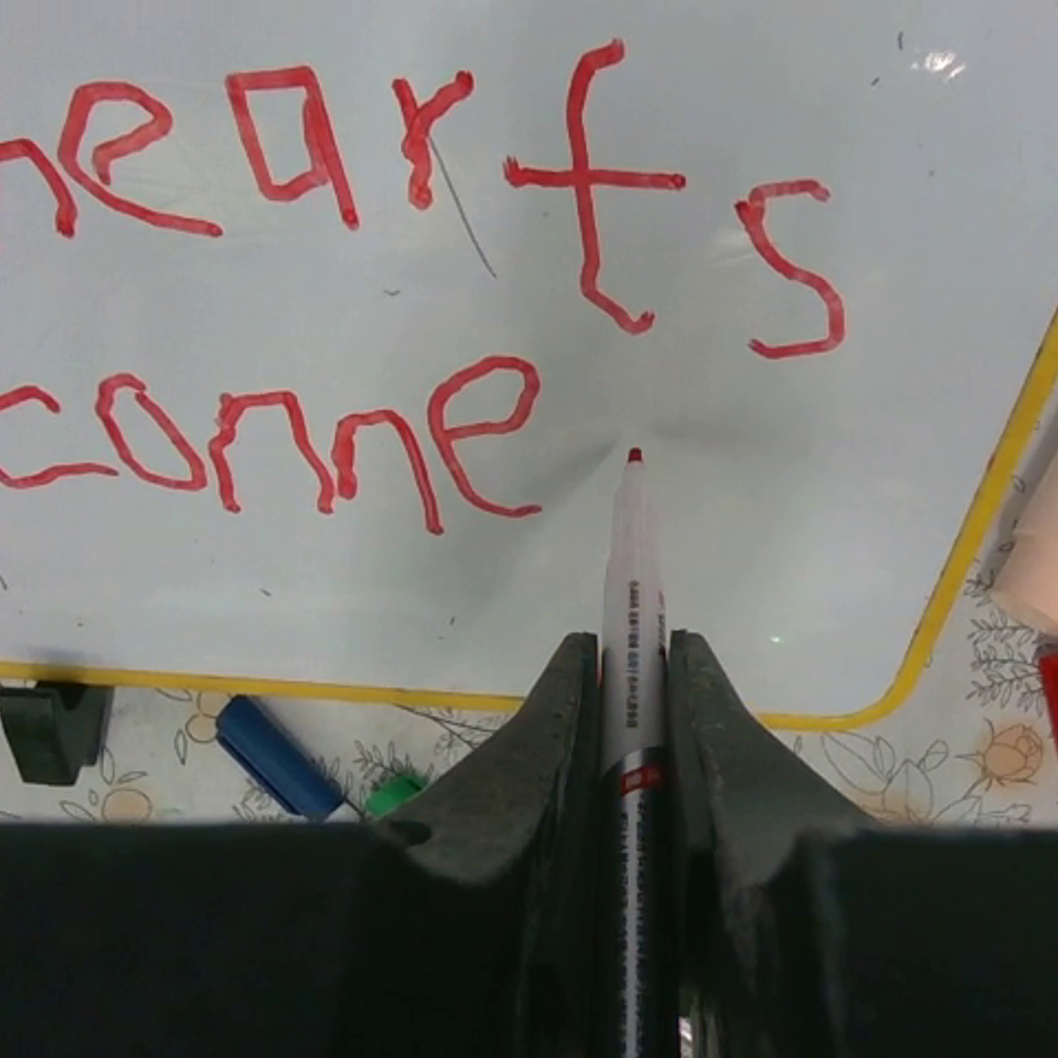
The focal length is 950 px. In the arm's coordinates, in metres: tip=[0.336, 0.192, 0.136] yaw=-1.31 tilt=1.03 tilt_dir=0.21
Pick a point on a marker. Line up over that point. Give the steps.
Marker: pixel (633, 946)
Going straight down, the gripper lands at: (634, 657)
Gap right in the picture ≈ -0.005 m
Gap up in the picture ≈ -0.029 m
Picture right, in the arm's axes = (cos(yaw), sin(yaw)) = (cos(-1.31), sin(-1.31)) = (0.258, -0.966)
Picture up, in the arm's axes = (-sin(yaw), cos(yaw)) = (0.966, 0.258)
Move = gap right × picture right + gap up × picture up = -0.005 × (0.258, -0.966) + (-0.029) × (0.966, 0.258) = (-0.029, -0.003) m
Target = tip + move = (0.336, 0.192) + (-0.029, -0.003) = (0.307, 0.189) m
Distance to move = √((-0.029)² + (-0.003)²) = 0.029 m
Lined up before the move (within 0.02 m)? 0.029 ≥ 0.02, so no
